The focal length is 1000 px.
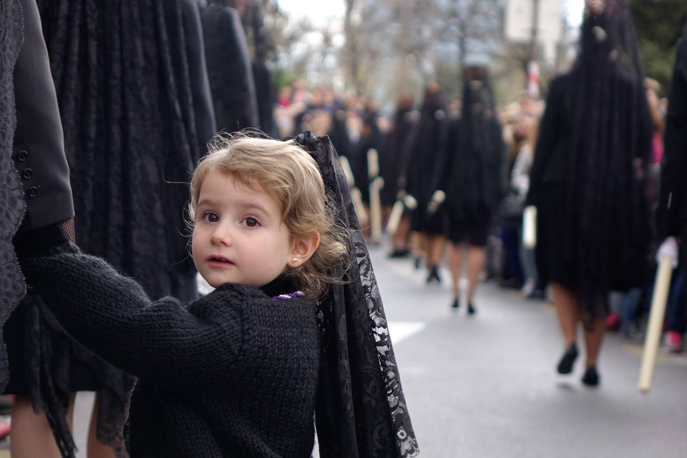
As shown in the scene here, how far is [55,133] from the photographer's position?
2.30m

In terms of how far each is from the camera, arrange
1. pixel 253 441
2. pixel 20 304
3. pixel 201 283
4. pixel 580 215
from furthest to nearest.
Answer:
pixel 580 215, pixel 201 283, pixel 20 304, pixel 253 441

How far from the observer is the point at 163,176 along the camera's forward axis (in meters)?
3.30

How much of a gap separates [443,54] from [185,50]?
37447 mm

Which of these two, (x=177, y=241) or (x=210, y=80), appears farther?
(x=210, y=80)

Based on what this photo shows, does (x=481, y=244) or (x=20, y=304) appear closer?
(x=20, y=304)

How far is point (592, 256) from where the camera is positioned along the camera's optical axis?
622 centimetres

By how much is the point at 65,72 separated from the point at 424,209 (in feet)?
27.3

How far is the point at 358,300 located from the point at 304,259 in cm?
16

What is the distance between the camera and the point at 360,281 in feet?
7.72

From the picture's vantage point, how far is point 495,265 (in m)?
12.6

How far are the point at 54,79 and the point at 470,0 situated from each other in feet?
105

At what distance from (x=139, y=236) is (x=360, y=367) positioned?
122cm

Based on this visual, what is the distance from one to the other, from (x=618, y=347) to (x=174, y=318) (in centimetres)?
655

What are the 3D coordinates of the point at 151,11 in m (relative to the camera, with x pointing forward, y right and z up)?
(3.25, -0.63, 0.71)

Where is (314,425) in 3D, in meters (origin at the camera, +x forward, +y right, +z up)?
(2.38, -0.07, -0.47)

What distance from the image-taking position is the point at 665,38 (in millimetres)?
20188

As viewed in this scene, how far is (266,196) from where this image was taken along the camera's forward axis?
218 cm

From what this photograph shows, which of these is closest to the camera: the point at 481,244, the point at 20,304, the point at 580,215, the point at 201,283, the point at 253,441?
the point at 253,441

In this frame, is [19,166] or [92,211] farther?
[92,211]

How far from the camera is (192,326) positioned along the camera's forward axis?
200cm

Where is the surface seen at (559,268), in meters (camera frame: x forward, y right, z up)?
(6.40, 1.39, -0.25)

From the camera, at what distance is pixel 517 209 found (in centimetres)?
1094
